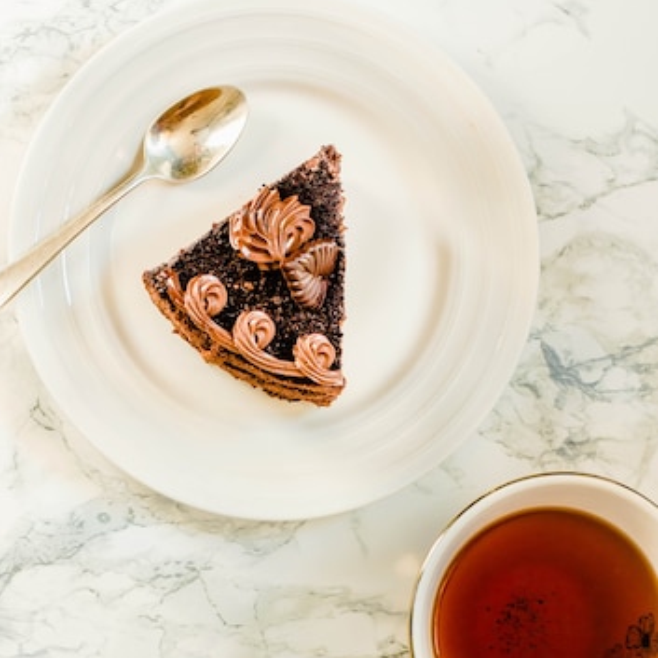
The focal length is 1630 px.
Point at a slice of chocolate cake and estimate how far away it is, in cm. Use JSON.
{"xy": [269, 286], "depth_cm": 63.8}
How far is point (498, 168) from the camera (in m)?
0.63
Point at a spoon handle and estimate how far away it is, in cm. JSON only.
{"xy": [40, 256], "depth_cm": 62.6}
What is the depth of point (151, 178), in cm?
63.7
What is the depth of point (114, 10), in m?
0.65
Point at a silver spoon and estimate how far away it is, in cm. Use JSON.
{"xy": [157, 157], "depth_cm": 63.3}
